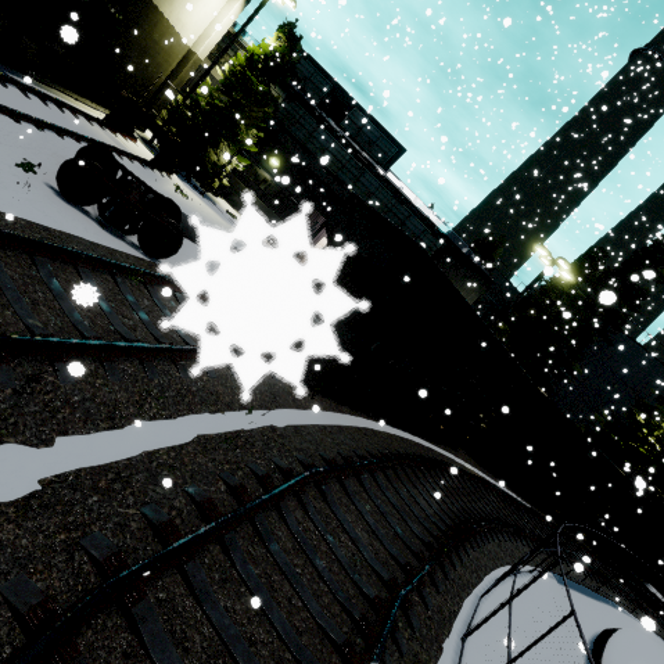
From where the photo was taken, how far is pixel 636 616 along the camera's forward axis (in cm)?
2252

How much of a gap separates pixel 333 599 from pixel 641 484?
5811 millimetres

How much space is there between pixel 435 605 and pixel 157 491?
5.53 metres

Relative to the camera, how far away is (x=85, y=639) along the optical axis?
3304 mm

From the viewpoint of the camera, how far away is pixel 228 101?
21376 mm

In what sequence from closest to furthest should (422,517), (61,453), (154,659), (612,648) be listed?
1. (154,659)
2. (61,453)
3. (422,517)
4. (612,648)

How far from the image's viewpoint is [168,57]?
20.6 metres

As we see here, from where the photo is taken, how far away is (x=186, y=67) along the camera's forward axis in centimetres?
2175

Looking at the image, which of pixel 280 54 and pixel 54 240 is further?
pixel 280 54

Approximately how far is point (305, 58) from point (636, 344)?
33863 mm

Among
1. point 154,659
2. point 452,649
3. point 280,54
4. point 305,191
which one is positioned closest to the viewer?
point 154,659

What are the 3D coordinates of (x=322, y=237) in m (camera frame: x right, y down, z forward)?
(-0.73, -6.40, 29.32)

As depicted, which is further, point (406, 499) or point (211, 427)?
point (406, 499)

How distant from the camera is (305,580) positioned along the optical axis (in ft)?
18.8

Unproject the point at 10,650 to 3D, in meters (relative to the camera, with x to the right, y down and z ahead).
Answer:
(-2.06, 2.02, 2.91)

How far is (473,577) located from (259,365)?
11.9 meters

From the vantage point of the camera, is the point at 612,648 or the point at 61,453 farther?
the point at 612,648

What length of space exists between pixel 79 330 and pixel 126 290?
2.04m

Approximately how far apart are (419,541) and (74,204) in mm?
10009

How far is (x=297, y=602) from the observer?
533cm

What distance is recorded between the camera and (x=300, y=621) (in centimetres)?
514

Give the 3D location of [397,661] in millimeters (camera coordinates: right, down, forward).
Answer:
(786, 4088, 5986)

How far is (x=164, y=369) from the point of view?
671cm
